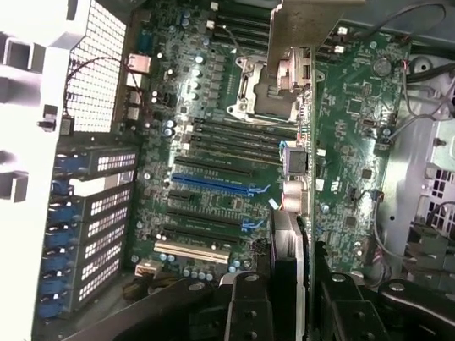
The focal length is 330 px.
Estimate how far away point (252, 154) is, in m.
0.384
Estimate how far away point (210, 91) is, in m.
0.377
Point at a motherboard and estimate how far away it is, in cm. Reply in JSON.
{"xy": [221, 129], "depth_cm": 38.2}
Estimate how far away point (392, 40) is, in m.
0.379
